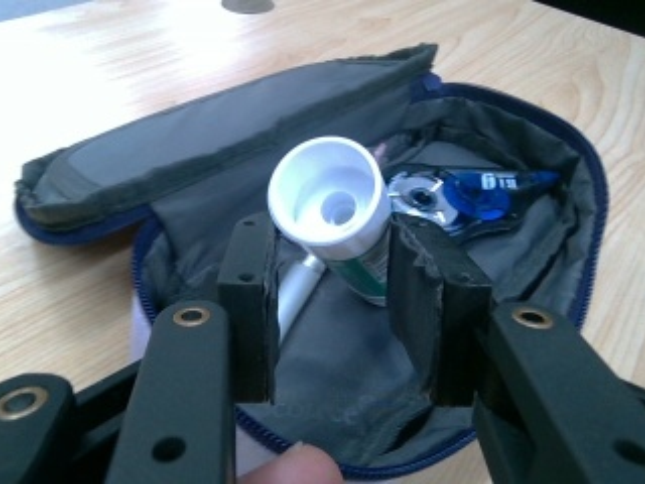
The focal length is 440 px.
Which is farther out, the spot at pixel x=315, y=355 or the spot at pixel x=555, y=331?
The spot at pixel x=315, y=355.
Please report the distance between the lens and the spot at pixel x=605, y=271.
About 9 in.
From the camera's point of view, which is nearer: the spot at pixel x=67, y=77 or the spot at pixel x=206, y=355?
The spot at pixel x=206, y=355.
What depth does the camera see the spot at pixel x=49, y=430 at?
About 2 in.
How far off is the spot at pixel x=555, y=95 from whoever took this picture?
About 13 in.
